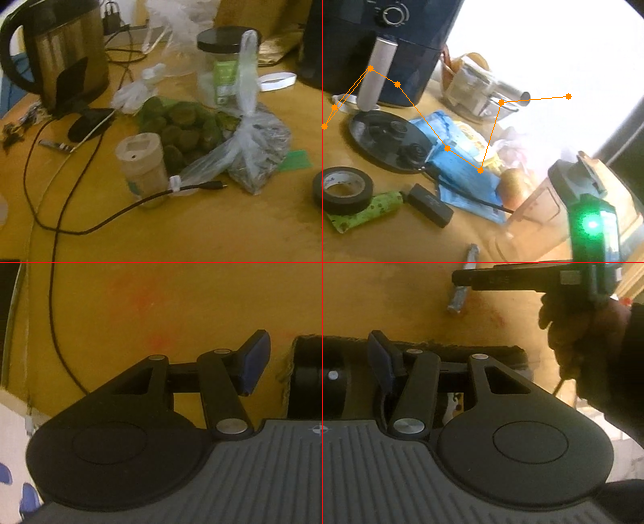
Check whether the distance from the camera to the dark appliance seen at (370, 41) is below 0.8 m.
yes
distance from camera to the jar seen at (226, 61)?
0.320 m, roughly.
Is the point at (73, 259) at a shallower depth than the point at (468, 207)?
yes
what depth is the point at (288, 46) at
The depth is 0.481 m.
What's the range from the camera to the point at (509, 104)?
Depth: 0.425 m.
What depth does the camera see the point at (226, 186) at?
Its depth is about 0.325 m.
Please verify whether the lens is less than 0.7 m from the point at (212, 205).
yes
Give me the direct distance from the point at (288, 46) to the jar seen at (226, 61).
About 0.238 m apart.
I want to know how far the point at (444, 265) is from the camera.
Depth: 0.348 m.
